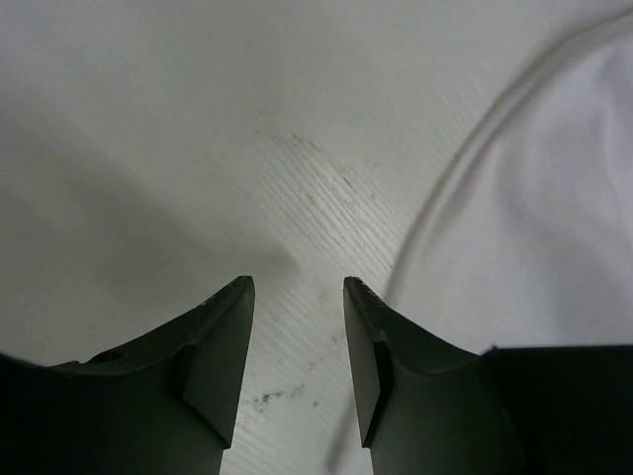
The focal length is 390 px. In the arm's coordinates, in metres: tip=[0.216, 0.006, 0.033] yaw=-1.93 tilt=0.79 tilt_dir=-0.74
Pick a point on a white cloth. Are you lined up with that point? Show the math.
White cloth: at (517, 254)
Where the gripper would land if it went straight down: (276, 270)
Error right in the image ≈ 0.142 m
Error up in the image ≈ -0.001 m
Image right, in the arm's axes = (cos(yaw), sin(yaw)) = (cos(-1.93), sin(-1.93)) = (-0.352, -0.936)
Image up, in the arm's axes = (-sin(yaw), cos(yaw)) = (0.936, -0.352)
Move = error right × image right + error up × image up = 0.142 × (-0.352, -0.936) + (-0.001) × (0.936, -0.352) = (-0.051, -0.133) m
New position = tip + move = (0.216, 0.006) + (-0.051, -0.133) = (0.165, -0.127) m
Distance to move = √((-0.051)² + (-0.133)²) = 0.142 m
Lined up (within 0.02 m)? 0.142 ≥ 0.02, so no
